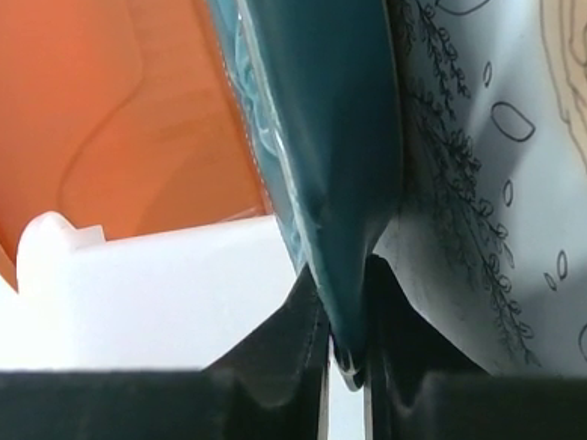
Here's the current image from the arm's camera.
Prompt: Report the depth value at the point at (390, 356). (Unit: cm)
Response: 8.5

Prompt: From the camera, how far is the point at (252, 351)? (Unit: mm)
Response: 88

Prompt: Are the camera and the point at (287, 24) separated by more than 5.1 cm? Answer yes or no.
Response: yes

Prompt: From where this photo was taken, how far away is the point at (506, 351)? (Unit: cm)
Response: 9.7

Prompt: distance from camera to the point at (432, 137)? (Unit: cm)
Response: 9.8

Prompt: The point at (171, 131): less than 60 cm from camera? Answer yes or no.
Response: yes

